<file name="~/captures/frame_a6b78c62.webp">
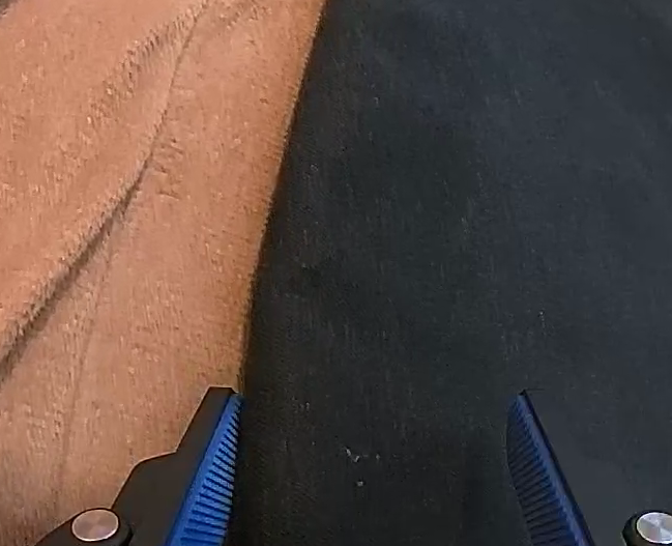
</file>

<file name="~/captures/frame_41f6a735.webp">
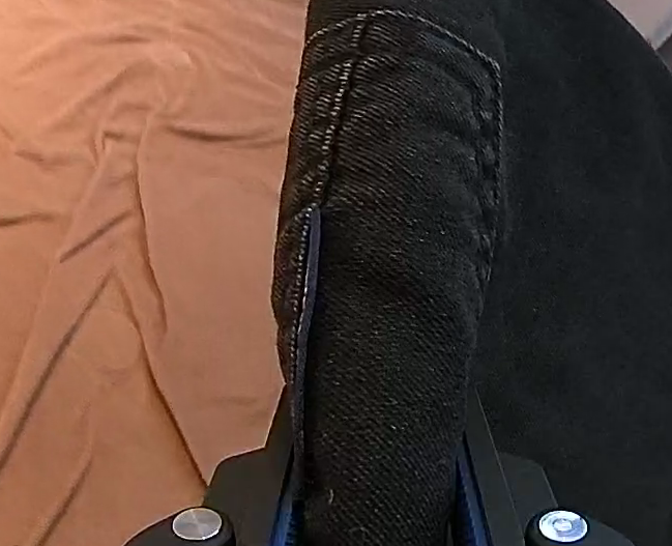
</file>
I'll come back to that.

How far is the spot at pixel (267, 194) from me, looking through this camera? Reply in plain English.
I'd say 0.640 m.
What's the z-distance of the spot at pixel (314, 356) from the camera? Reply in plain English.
Around 0.097 m.
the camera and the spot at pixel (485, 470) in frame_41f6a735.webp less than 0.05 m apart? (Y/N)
N.
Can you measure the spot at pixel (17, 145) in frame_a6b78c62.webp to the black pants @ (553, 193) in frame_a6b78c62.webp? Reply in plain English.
0.134 m
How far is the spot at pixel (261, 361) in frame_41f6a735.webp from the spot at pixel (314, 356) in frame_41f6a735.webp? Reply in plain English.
Estimated: 0.401 m.
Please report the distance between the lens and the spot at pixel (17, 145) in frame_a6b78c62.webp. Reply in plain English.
It's roughly 0.108 m from the lens.
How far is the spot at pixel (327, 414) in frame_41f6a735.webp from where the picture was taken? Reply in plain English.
Depth: 0.094 m.
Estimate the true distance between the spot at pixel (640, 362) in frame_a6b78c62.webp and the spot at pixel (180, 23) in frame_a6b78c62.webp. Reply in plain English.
Roughly 0.156 m.
